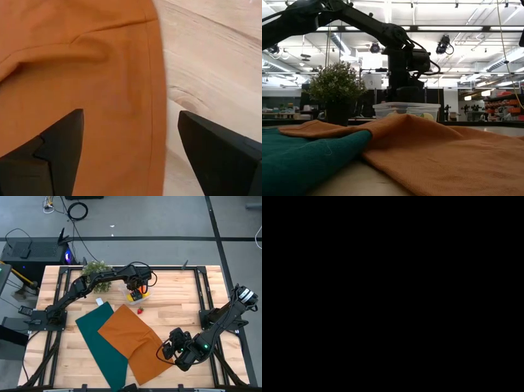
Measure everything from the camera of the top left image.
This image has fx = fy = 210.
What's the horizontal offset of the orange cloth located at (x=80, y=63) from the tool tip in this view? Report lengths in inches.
Left: 1.8 in.
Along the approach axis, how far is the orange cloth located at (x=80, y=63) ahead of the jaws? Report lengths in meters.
0.142 m.
